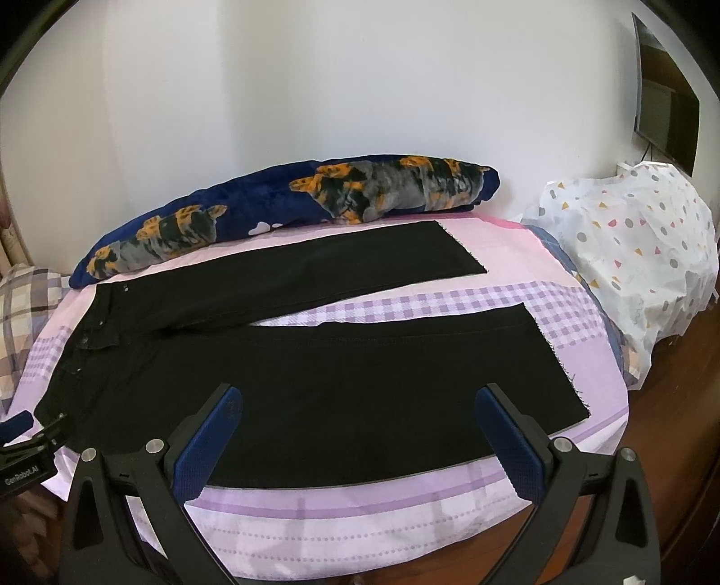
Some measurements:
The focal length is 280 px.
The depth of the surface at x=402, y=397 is 0.27 meters.
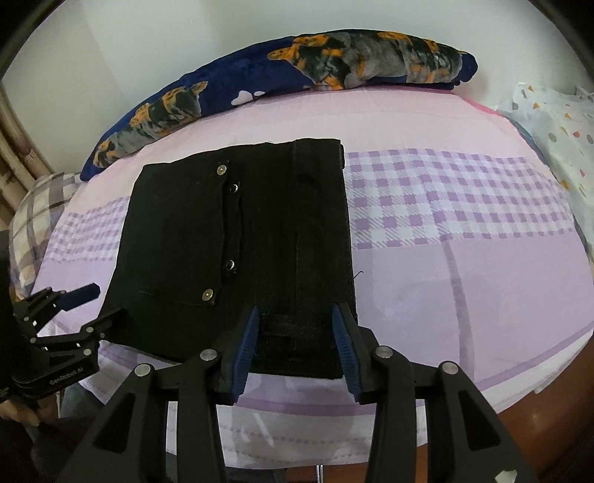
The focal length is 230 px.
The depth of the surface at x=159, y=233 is 0.19 meters.
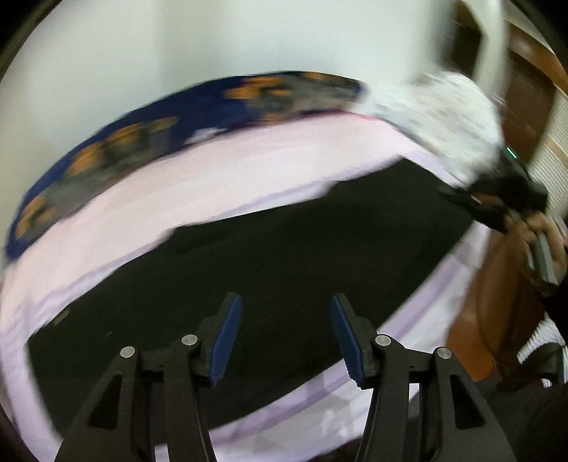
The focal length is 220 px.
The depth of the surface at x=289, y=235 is 0.27 meters.
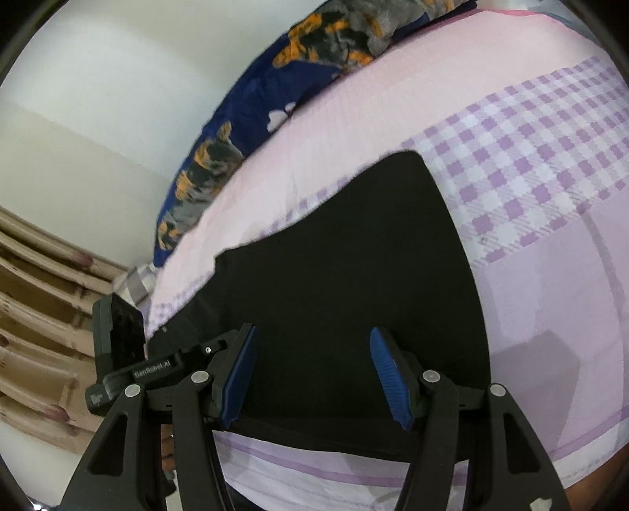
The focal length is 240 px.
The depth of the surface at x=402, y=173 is 0.17 meters.
